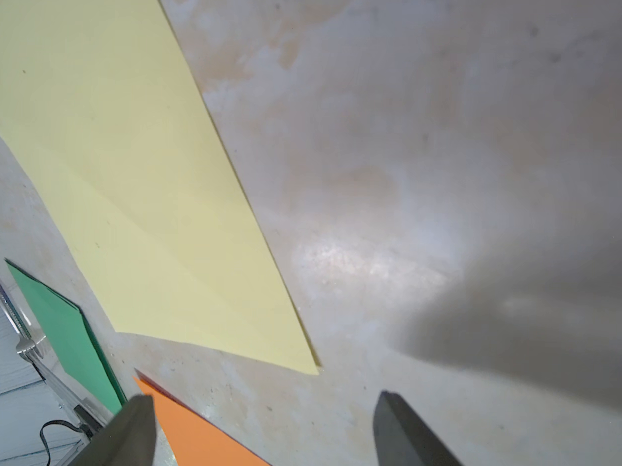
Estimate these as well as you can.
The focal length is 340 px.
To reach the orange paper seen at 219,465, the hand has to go left.
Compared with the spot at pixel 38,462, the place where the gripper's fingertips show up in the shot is higher.
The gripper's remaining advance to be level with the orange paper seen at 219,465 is 4 in.
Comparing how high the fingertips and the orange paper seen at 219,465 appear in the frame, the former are higher.
